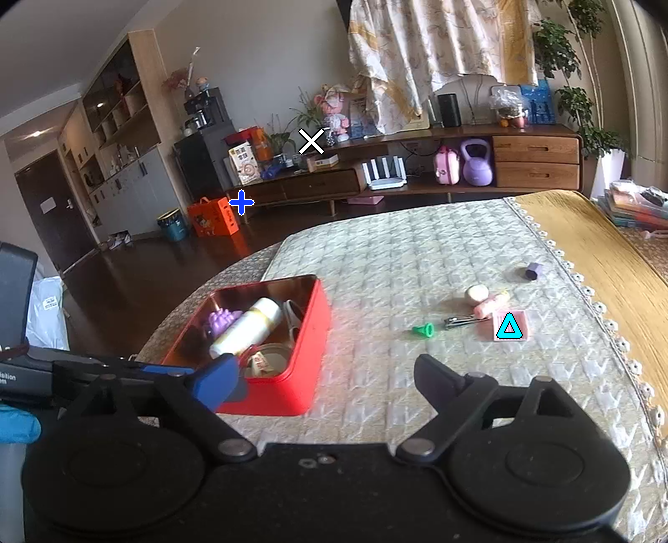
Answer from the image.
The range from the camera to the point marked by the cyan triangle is 1.1 feet.
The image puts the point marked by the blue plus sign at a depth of 7.9 feet.
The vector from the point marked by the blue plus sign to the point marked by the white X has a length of 2.4 feet.
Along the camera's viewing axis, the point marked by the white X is 7.1 feet out.
